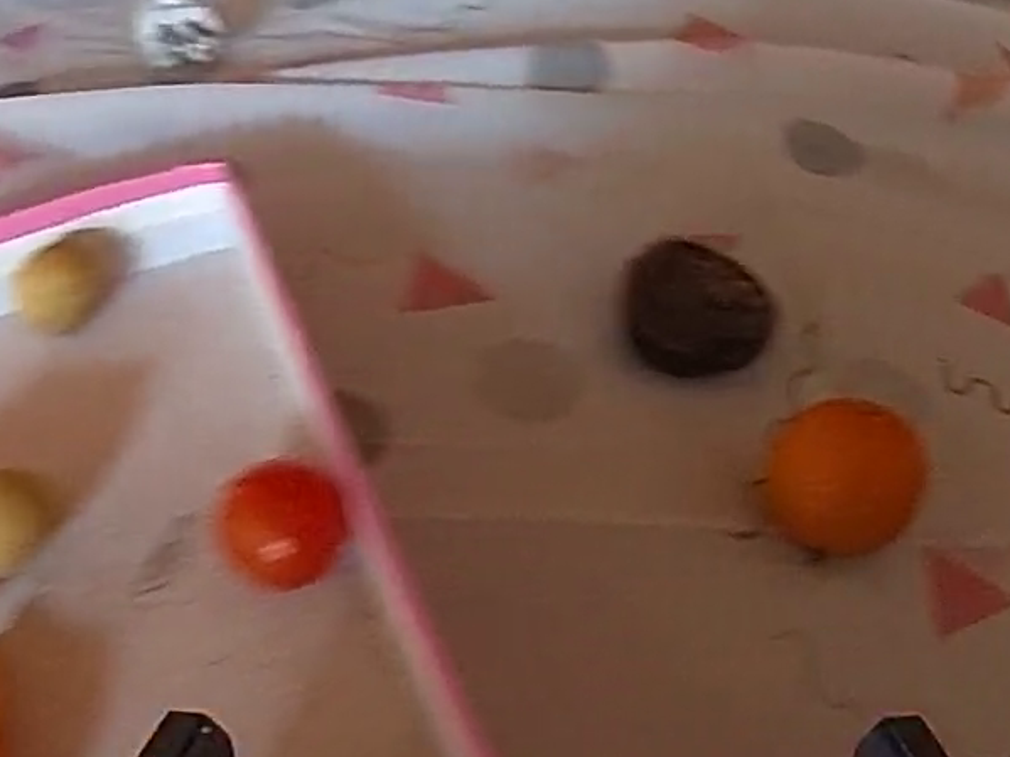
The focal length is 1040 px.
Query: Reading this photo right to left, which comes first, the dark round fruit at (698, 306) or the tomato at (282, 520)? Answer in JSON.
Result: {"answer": "the dark round fruit"}
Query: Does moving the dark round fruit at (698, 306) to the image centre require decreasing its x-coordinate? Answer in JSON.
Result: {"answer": "yes"}
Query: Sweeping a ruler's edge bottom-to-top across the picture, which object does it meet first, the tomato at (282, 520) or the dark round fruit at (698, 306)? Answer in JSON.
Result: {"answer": "the tomato"}
